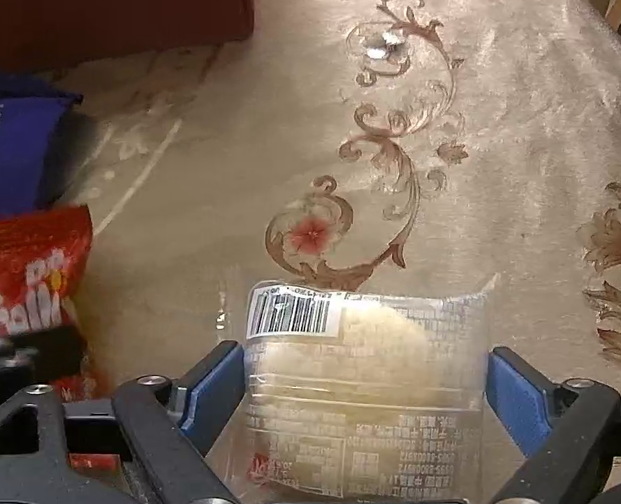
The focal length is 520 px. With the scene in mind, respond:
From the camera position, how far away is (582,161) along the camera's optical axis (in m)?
0.19

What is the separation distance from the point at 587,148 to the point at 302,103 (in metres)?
0.12

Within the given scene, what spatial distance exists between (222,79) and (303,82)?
1.45 inches

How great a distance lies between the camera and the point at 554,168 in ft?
0.63

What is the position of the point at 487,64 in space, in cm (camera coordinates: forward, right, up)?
(21.4, 7.8, 8.4)

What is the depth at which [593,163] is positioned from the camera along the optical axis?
0.19 metres

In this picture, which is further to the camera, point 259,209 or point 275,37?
point 275,37

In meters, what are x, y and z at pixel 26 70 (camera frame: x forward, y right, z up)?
(0.233, -0.151, 0.092)

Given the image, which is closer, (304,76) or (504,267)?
(504,267)

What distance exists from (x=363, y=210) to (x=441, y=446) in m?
0.10

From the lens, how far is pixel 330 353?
0.404ft

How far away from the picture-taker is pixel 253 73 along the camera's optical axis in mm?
221

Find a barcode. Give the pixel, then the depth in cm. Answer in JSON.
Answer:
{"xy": [295, 310], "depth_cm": 12.9}

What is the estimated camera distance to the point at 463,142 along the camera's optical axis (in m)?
0.20

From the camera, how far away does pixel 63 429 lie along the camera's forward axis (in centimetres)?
7.7

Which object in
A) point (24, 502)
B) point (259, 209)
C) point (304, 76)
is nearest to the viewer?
point (24, 502)

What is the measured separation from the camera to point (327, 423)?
0.12 metres

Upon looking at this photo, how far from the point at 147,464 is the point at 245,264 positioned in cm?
12.1
